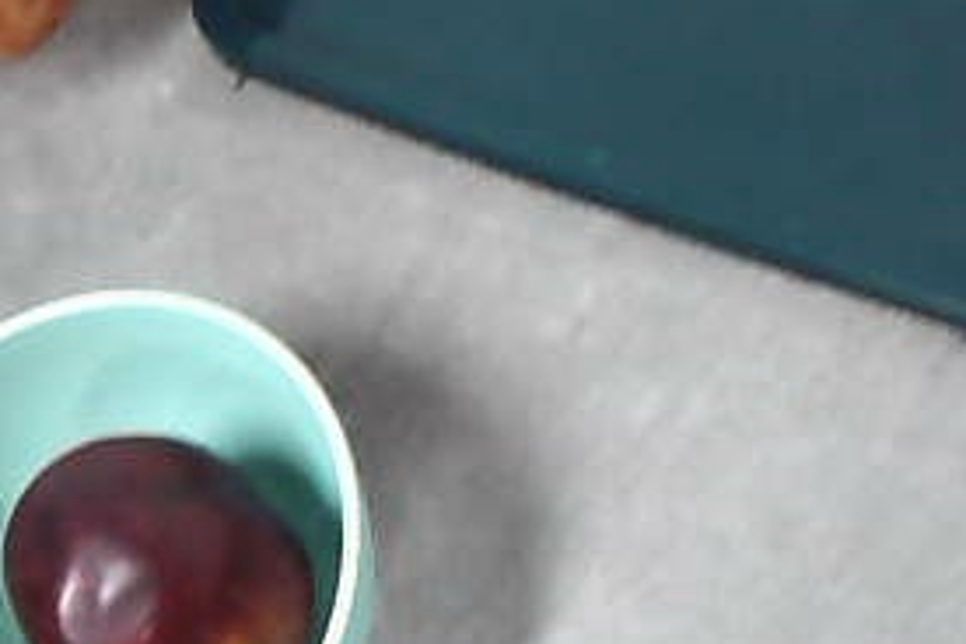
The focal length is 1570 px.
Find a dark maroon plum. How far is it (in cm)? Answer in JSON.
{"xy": [159, 589], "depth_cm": 30.2}
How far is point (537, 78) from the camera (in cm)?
37.3
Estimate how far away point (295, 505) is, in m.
0.348
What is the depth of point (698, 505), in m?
0.328
